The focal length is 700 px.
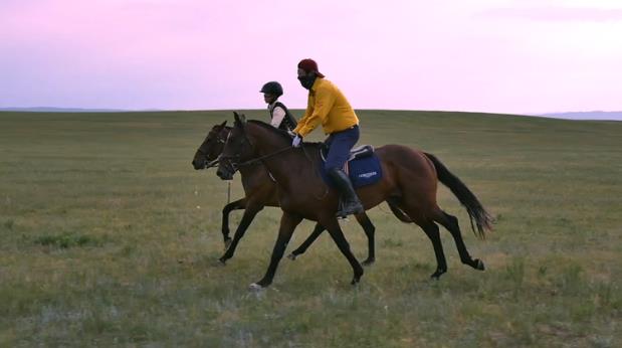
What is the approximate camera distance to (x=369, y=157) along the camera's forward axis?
28.3 feet

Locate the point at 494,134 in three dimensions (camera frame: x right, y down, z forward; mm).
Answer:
(18283, -3946, 69375)

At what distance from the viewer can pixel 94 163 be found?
3275 cm

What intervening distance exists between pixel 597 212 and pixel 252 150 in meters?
10.3

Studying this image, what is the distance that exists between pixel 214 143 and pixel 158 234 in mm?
3119

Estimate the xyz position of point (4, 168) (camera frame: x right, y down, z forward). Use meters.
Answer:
(-12.33, -0.22, 28.08)

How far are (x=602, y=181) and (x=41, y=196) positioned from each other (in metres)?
18.0

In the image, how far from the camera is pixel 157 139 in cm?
5866

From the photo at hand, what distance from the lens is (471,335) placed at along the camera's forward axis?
632 centimetres

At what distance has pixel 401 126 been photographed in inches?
3012

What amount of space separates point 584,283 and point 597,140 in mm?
60525

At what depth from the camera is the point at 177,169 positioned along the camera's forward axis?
30266 millimetres

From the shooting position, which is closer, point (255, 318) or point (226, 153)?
point (255, 318)

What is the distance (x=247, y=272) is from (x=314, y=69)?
2.93 metres

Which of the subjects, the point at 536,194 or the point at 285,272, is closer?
the point at 285,272

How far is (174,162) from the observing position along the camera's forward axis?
34781 mm

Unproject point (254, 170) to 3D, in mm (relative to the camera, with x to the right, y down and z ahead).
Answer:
(-801, -50, 9930)

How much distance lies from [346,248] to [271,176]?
1.45 m

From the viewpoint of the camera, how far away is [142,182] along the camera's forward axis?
23812mm

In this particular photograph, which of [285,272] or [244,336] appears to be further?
[285,272]

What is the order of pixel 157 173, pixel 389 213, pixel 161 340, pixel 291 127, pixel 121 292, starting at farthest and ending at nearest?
pixel 157 173
pixel 389 213
pixel 291 127
pixel 121 292
pixel 161 340

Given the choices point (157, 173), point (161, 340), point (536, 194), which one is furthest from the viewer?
point (157, 173)

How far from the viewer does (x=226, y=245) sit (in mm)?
10609
